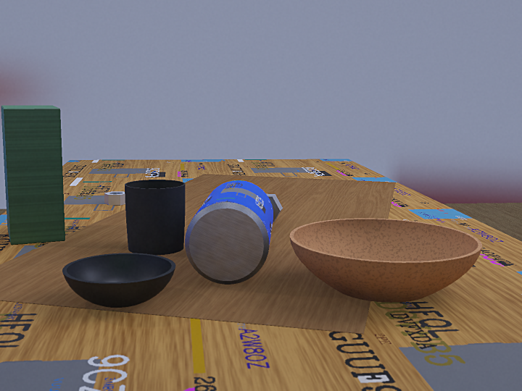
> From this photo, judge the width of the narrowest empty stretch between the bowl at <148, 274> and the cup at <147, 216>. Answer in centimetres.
Approx. 8 cm
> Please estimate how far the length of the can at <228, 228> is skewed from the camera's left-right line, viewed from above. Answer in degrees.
Approx. 87 deg
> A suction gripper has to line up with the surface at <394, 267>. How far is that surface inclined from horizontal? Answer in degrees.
Approx. 78 deg
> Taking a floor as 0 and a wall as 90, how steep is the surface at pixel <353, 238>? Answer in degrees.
Approx. 53 deg
